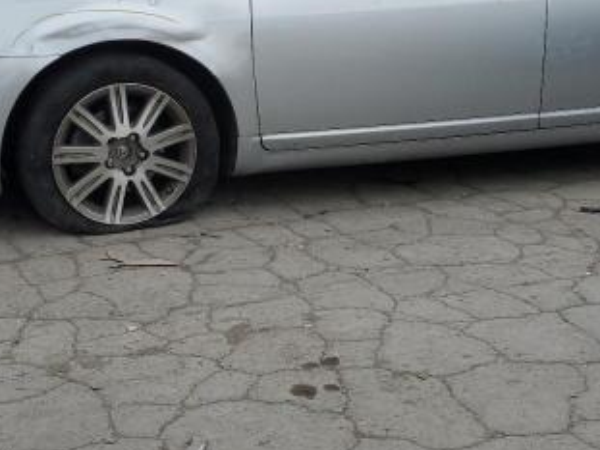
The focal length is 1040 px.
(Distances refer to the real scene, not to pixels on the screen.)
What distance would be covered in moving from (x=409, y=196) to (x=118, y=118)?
1.43 metres

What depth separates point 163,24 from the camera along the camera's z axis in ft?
12.7

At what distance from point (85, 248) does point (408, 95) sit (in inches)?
56.6

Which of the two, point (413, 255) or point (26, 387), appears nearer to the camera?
point (26, 387)

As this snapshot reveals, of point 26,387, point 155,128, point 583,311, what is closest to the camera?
point 26,387

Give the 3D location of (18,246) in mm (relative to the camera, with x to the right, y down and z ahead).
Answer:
(-1063, 79, 3941)

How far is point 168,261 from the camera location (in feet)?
12.5

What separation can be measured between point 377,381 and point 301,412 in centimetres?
28

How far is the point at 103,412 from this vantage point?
2.75 m

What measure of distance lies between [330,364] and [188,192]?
52.7 inches

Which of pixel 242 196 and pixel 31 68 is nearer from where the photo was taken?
pixel 31 68

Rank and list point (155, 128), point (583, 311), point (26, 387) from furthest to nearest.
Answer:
1. point (155, 128)
2. point (583, 311)
3. point (26, 387)

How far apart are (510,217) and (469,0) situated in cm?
93

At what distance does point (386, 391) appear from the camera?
2.88 metres

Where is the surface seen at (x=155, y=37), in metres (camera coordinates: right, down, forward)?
(-0.54, -0.70, 3.87)

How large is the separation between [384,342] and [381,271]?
62 cm

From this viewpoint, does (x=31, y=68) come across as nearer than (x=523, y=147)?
Yes

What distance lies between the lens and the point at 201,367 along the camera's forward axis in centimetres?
300

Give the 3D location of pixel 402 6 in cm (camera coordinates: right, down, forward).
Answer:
(41, -88, 415)

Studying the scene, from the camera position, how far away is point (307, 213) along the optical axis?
443cm

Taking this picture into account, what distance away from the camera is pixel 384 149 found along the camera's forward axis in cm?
437

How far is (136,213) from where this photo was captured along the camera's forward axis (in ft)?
13.4

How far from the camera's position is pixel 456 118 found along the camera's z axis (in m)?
4.41
